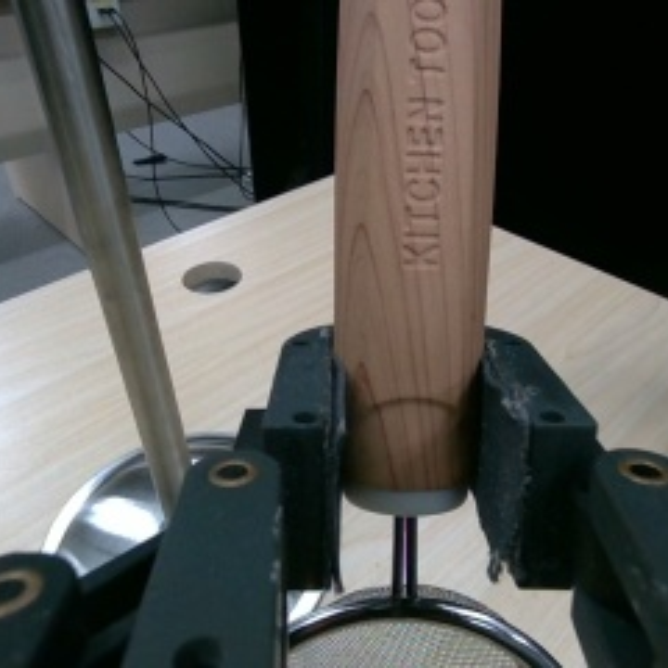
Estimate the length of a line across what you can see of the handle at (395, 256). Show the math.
Physical size ≈ 2.3 cm
Edge pixels: (338, 254), (489, 260)
Size in pixels = √((489 − 338)² + (260 − 254)²) = 151 px
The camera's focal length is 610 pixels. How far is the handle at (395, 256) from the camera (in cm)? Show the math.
Distance from the camera = focal length × physical size / size in pixels = 610 × 2.3 / 151 = 9.3 cm
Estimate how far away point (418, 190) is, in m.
0.09
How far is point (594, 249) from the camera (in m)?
1.01
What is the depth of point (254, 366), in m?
0.43
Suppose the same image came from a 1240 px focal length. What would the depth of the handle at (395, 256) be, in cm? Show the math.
Distance from the camera = focal length × physical size / size in pixels = 1240 × 2.3 / 151 = 18.9 cm
